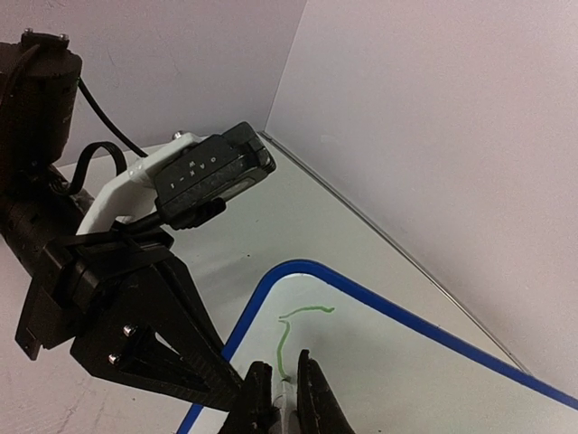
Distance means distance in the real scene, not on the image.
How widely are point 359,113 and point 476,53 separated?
0.776ft

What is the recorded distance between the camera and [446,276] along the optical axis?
1.604 feet

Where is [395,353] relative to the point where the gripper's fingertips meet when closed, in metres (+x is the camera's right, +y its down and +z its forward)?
(0.049, 0.010, 0.031)

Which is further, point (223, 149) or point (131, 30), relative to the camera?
point (131, 30)

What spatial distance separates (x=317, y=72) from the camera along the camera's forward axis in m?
0.572

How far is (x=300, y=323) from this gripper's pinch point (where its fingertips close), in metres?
0.041

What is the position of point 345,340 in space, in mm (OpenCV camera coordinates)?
(28, 55, 130)

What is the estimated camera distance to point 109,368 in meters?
0.125

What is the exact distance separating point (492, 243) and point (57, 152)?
0.541 meters

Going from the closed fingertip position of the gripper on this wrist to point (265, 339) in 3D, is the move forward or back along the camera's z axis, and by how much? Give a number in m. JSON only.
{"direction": "forward", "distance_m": 0.044}

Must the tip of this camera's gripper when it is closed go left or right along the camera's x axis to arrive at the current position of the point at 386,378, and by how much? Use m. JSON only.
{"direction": "right", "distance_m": 0.046}

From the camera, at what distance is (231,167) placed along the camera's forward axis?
0.124m

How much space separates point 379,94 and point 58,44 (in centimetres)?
49.0

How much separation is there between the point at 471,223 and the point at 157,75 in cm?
56.9

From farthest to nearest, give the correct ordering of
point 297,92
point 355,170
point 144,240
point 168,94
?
1. point 297,92
2. point 355,170
3. point 168,94
4. point 144,240

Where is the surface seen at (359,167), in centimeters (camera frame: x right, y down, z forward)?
(14.5, -9.4, 56.6)

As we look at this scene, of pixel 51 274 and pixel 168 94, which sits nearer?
pixel 51 274

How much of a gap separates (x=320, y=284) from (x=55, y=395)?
26.0cm

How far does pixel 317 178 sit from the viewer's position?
63.5 cm

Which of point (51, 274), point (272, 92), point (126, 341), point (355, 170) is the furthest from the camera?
point (272, 92)

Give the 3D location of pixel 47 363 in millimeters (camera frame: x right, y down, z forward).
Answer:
(-219, 135, 211)

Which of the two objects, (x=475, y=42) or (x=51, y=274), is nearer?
(x=51, y=274)

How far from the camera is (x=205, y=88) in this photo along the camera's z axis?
0.540 metres

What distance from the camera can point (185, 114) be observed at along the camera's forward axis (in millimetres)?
549

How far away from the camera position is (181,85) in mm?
502

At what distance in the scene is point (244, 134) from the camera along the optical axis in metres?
0.131
